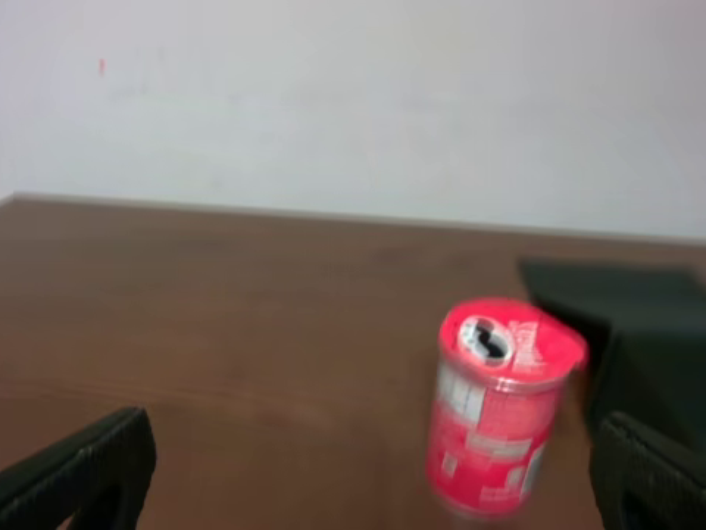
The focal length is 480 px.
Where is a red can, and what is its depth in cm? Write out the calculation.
Pixel: (511, 352)
Edge pixels: (437, 384), (549, 430)
Span in the image = √((549 - 437)² + (430 - 384)²) = 121 px
Physical span ≈ 6.1 cm
Depth = focal length · physical span / span in the image = 480 · 6.1 / 121 = 24.2 cm
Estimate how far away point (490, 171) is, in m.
0.604
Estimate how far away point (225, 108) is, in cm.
60.4
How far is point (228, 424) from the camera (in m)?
0.319
